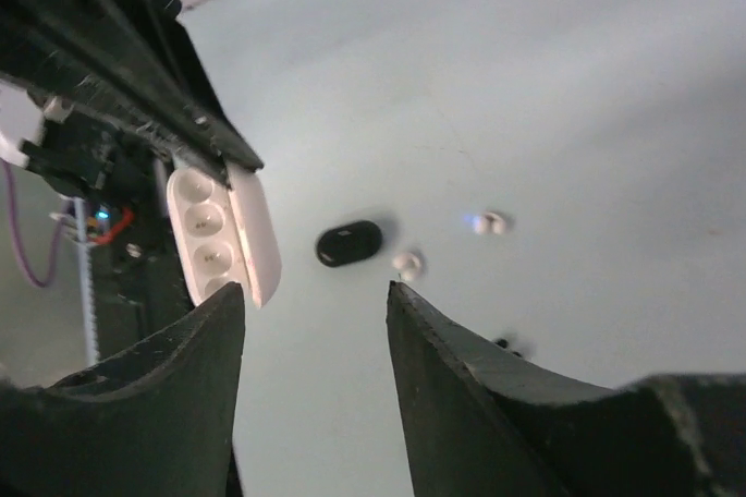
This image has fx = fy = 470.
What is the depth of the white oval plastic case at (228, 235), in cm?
20.4
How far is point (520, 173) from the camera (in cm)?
44.2
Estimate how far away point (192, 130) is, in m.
0.177
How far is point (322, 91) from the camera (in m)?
0.540
